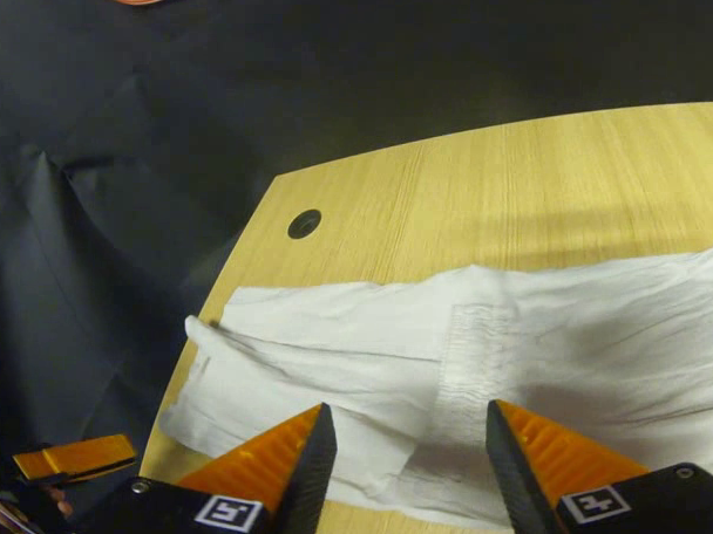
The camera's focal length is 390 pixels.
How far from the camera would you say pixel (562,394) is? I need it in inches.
8.2 in, roughly.
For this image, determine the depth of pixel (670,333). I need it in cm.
Its depth is about 18.6 cm.
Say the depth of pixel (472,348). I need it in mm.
Depth: 265 mm.
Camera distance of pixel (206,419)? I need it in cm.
38.7 cm, roughly.
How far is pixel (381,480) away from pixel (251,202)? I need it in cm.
Looks like 54.9 cm.
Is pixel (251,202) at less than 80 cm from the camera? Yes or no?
Yes
